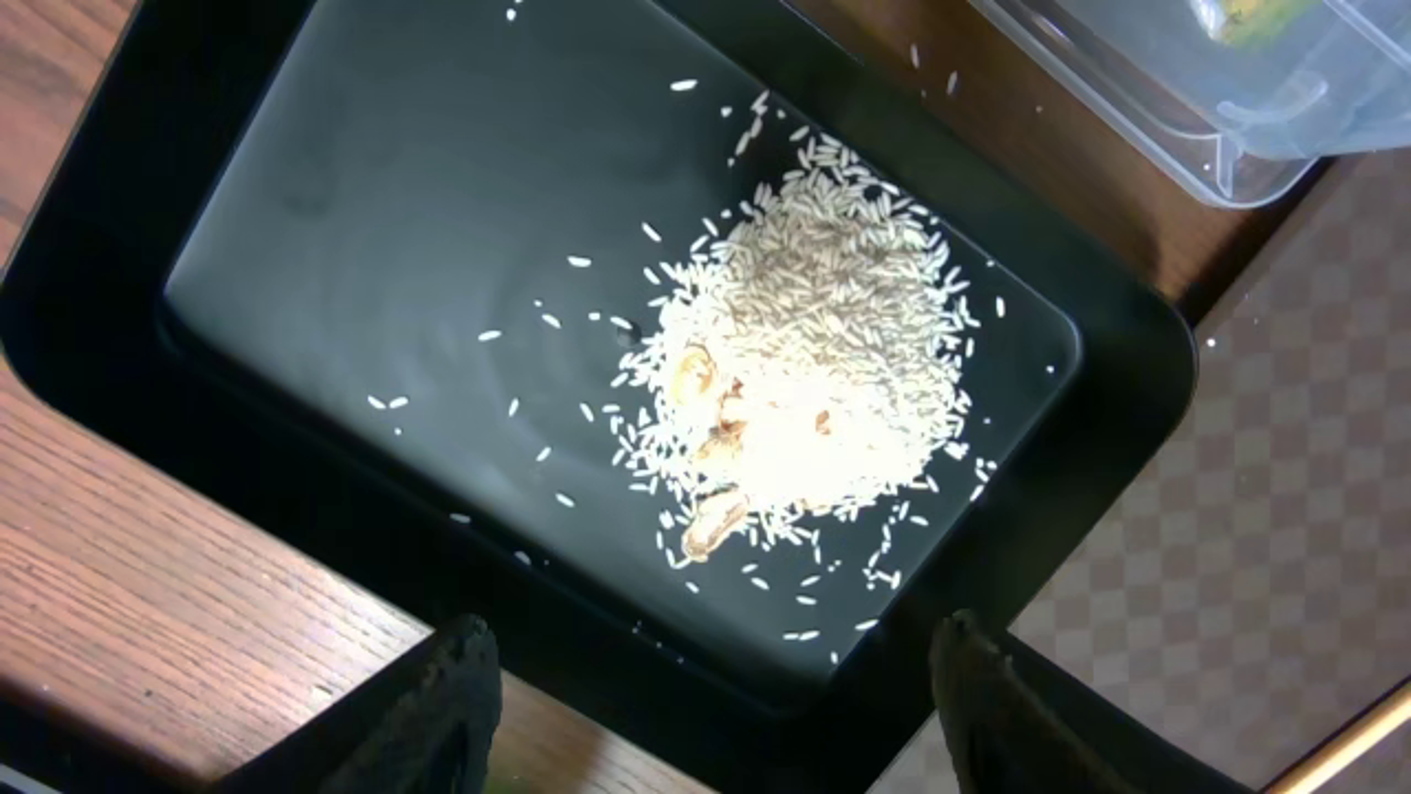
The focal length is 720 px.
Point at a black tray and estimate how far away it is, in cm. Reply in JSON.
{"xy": [733, 702], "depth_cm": 24.5}
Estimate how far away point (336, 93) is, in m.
0.203
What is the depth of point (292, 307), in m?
0.216
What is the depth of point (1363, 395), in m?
0.231
